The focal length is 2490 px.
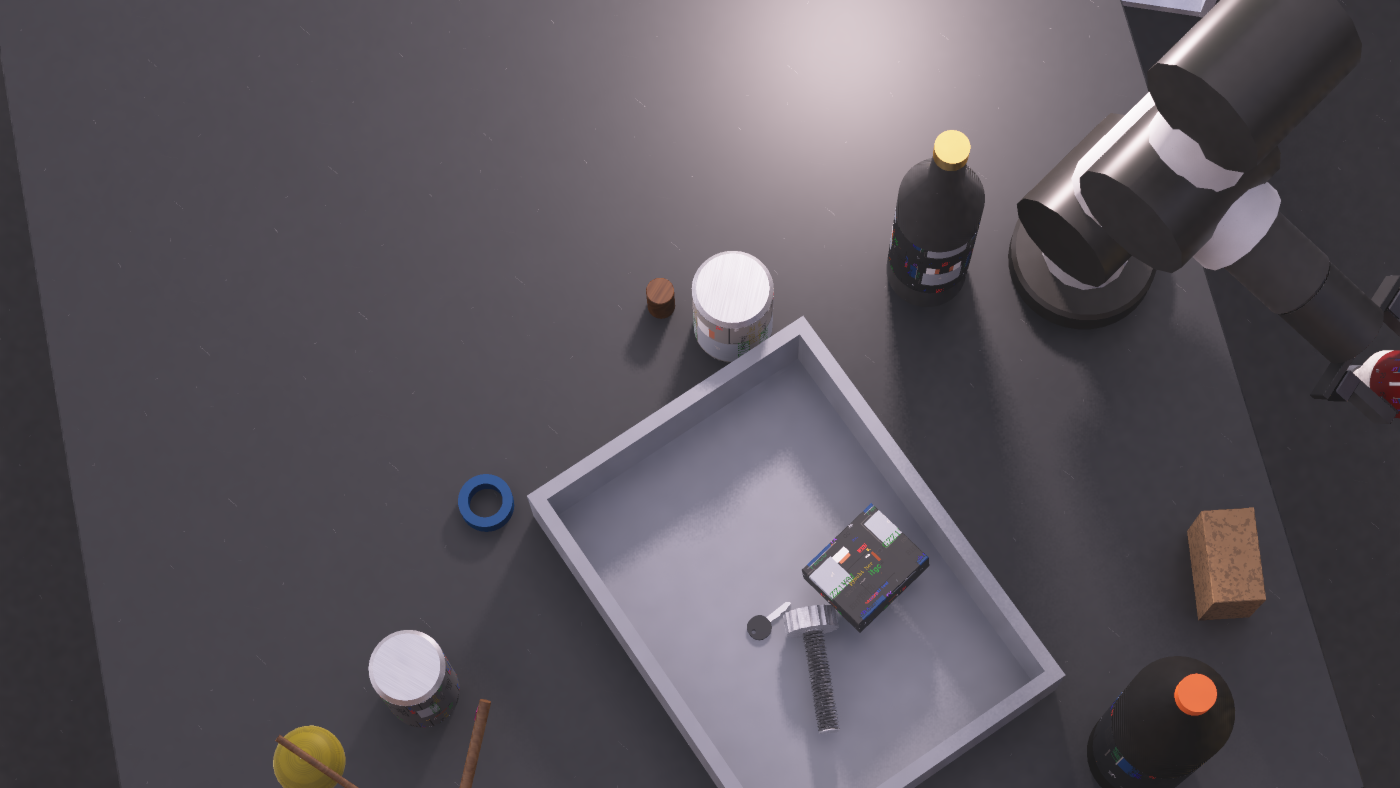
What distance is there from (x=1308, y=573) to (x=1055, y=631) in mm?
1041

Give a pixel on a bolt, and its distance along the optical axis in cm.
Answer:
(819, 672), 221.3 cm

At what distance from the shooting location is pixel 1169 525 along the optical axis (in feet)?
7.491

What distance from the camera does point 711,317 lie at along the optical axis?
2.233 meters

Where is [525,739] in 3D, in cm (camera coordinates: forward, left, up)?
(223.5, 15.7, -31.0)

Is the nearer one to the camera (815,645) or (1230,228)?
(1230,228)

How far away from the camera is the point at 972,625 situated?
225.6cm

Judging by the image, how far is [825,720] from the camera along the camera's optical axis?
2.201 metres

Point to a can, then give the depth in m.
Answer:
(732, 304), 2.236 m

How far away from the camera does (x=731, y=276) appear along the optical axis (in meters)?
2.243

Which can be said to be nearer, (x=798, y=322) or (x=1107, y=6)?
(x=798, y=322)

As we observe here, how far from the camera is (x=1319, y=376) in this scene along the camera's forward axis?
10.722 feet

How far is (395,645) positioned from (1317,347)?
0.809 metres

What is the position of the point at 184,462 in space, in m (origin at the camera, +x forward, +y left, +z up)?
(2.315, 0.479, -0.064)

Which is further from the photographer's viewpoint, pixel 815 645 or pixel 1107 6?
pixel 1107 6

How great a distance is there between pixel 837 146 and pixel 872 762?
59.3 cm

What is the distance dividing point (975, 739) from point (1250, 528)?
1.010 ft

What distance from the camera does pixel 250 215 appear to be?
2.386 meters

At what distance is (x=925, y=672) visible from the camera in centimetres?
224.4
